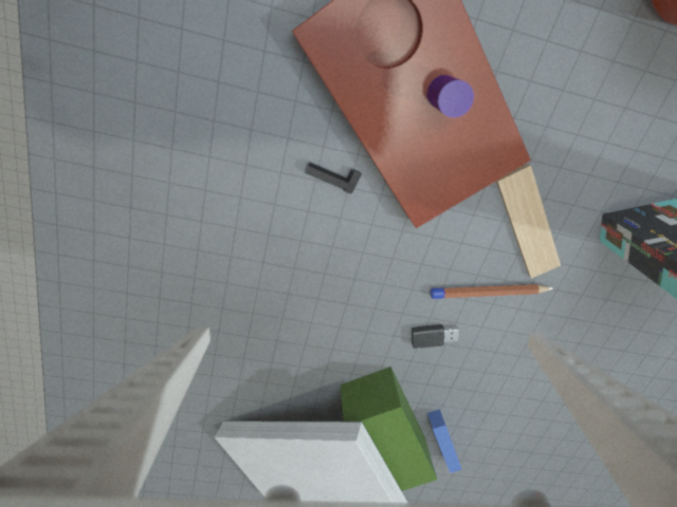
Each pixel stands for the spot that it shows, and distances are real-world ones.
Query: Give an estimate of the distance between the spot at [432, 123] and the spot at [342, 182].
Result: About 0.07 m.
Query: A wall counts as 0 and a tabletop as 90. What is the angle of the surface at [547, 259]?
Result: About 90 degrees.
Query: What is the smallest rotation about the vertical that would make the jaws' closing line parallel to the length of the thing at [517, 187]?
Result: About 62 degrees.
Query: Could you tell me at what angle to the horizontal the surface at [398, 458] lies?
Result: About 0 degrees.
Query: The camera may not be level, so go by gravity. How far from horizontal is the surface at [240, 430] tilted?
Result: About 90 degrees.
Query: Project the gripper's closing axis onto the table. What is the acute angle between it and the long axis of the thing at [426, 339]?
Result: About 5 degrees.
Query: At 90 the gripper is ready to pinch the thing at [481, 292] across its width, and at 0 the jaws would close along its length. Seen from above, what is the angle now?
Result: About 1 degree.
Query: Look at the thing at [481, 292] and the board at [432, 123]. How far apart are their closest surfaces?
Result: About 0.06 m.
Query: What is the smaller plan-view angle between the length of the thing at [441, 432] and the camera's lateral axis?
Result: About 70 degrees.
